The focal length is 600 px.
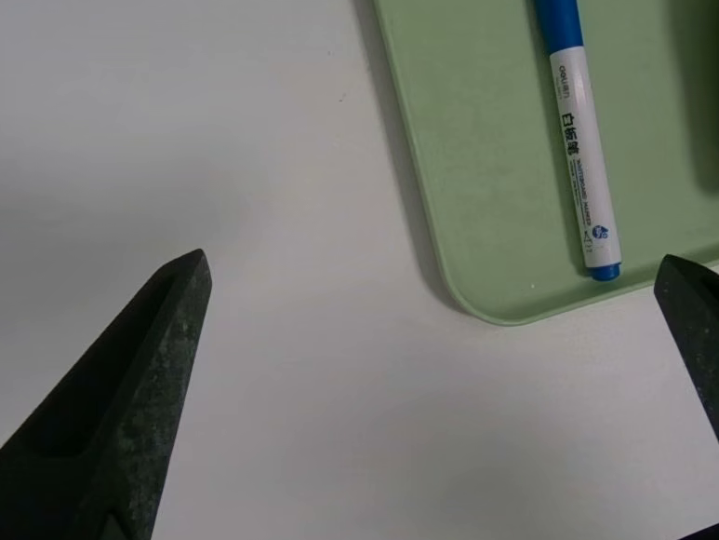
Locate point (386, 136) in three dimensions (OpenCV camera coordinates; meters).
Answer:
(0.013, -0.060, 0.273)

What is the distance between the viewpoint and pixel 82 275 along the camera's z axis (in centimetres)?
25.4

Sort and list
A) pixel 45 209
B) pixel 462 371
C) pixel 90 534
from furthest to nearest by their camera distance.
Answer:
1. pixel 462 371
2. pixel 45 209
3. pixel 90 534

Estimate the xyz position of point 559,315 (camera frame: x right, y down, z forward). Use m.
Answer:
(0.094, 0.021, 0.278)

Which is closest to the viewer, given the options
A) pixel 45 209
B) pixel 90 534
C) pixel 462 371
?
pixel 90 534

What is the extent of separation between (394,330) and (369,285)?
0.024 metres

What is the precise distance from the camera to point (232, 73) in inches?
10.29

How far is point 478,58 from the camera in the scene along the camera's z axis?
0.275m

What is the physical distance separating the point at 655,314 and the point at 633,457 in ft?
0.244

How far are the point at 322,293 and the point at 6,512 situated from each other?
20.6 centimetres

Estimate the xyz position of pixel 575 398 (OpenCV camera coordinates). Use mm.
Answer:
(108, 64, 292)

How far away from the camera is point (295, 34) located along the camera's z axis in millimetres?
265

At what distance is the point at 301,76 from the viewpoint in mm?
266

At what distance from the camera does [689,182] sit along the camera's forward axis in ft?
0.968

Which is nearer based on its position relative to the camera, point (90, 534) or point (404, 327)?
point (90, 534)

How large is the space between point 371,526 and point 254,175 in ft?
0.556

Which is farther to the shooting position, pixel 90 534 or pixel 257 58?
pixel 257 58

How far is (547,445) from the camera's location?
29.0 cm

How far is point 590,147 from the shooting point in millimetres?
269

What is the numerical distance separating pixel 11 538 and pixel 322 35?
24.3 centimetres

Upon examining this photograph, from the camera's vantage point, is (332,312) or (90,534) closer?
(90,534)

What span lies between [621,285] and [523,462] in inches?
3.93

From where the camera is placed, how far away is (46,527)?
65 mm
